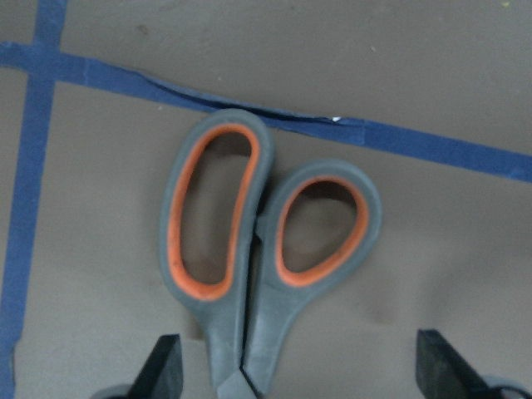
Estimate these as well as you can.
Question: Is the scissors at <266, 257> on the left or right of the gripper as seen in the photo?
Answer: left

